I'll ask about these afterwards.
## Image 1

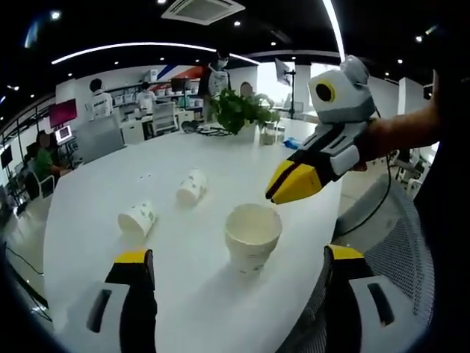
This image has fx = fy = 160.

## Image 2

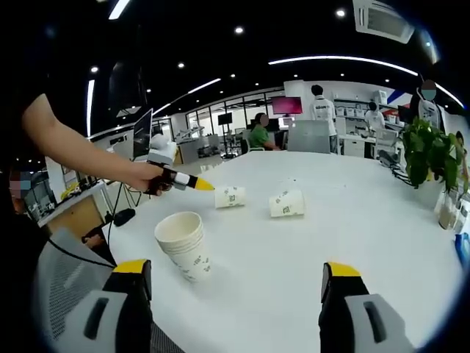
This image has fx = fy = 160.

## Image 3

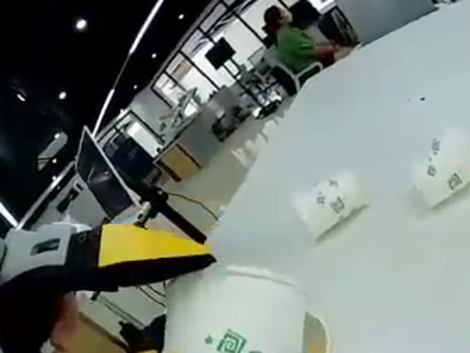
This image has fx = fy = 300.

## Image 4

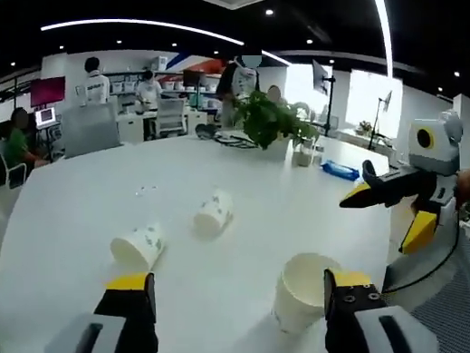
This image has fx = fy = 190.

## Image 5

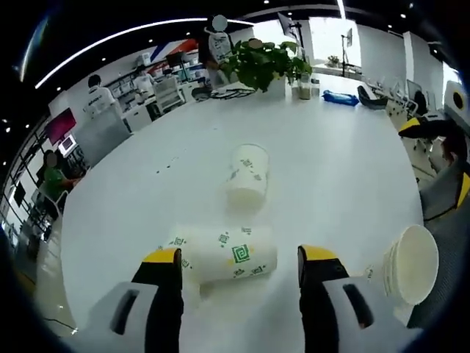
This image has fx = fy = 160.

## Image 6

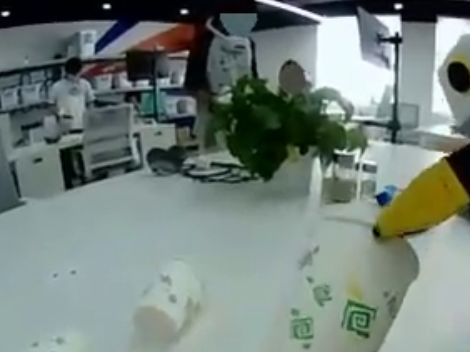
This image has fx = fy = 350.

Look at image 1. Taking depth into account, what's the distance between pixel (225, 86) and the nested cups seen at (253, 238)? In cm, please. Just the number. 182.0
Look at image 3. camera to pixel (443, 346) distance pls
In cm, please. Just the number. 16.0
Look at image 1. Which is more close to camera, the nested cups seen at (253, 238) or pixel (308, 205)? nested cups seen at (253, 238)
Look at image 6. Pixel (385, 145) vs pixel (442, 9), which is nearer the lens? pixel (385, 145)
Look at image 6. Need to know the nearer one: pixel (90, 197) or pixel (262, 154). pixel (262, 154)
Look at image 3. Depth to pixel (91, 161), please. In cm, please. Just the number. 72.8
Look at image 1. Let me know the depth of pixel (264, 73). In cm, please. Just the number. 512.1
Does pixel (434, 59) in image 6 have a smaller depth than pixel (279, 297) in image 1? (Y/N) N
